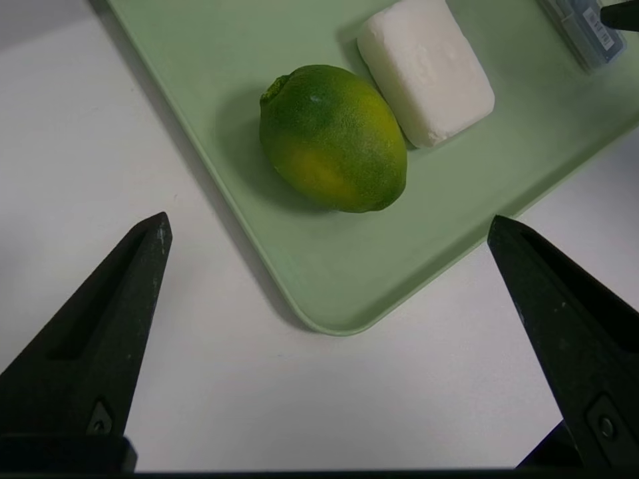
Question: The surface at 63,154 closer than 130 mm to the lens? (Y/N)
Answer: N

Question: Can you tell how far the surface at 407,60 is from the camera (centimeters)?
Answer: Roughly 25.5 cm.

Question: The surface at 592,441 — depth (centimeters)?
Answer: That's 8.5 cm.

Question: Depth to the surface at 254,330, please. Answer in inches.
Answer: 9.4 in or so.

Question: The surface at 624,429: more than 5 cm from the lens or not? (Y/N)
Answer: Y

